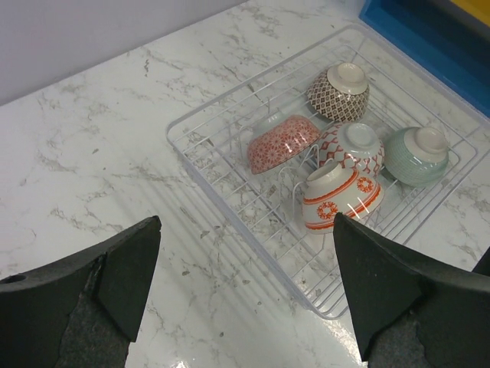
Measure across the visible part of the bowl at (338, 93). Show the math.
Actual span ~ 10.7 cm
Opposite edges: (307, 92), (369, 92)
Span in the image = 369 - 307 = 62 px
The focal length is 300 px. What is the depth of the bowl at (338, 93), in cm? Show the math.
Distance from the camera = focal length * actual span / span in the image = 300 * 10.7 / 62 = 51.8 cm
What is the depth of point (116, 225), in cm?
43.7
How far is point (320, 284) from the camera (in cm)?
43.3
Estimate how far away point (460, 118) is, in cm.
61.2
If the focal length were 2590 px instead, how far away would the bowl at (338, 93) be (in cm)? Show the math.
Distance from the camera = focal length * actual span / span in the image = 2590 * 10.7 / 62 = 447.0 cm
